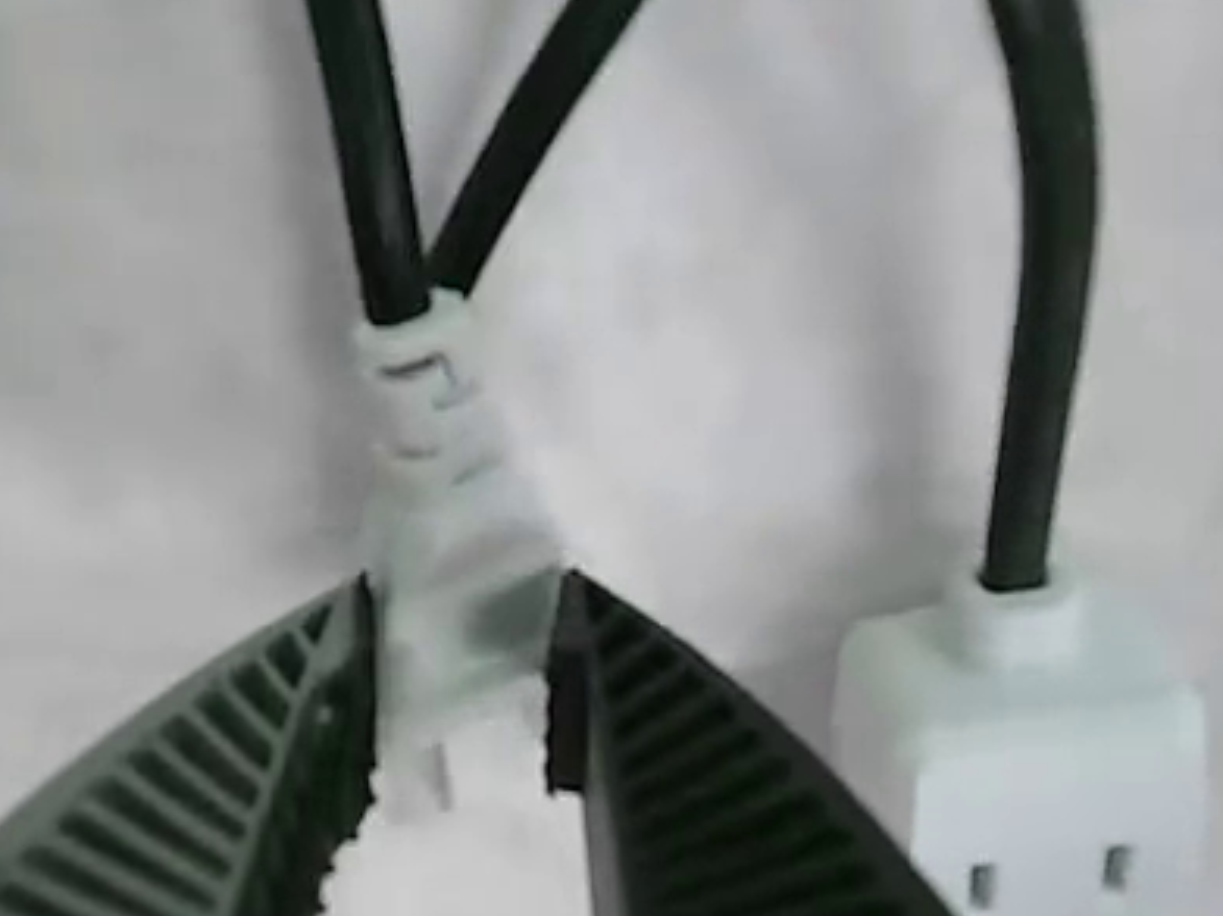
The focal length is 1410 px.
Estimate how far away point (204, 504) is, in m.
0.142
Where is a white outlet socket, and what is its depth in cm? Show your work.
Pixel: (1024, 733)
Endpoints: (924, 610), (1163, 904)
Span in pixels = √((1163 − 924)² + (904 − 610)²) = 379 px
Real span ≈ 3.5 cm
Distance from the camera = focal length × real span / span in pixels = 1410 × 3.5 / 379 = 13.0 cm
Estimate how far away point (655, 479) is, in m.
0.138
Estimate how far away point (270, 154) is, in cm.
12.3
